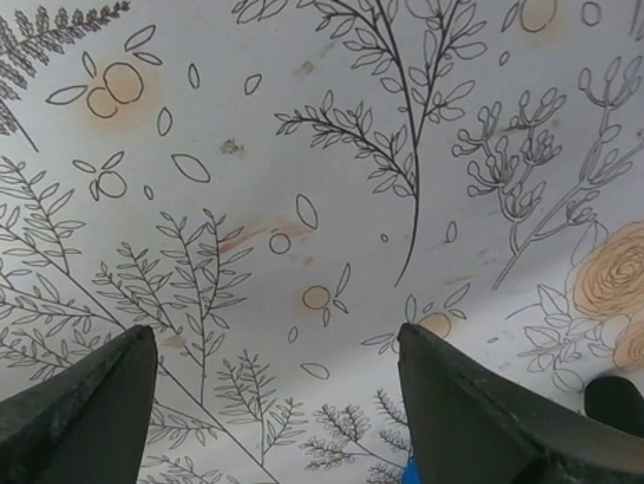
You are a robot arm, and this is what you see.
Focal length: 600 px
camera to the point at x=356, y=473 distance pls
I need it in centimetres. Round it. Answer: About 22cm.
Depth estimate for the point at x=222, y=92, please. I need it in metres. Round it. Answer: About 0.13m.
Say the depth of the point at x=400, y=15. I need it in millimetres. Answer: About 132mm.
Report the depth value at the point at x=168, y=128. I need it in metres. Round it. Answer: About 0.13m.
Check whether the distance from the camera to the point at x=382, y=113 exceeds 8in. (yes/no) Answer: No.
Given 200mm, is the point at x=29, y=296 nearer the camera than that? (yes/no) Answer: Yes.
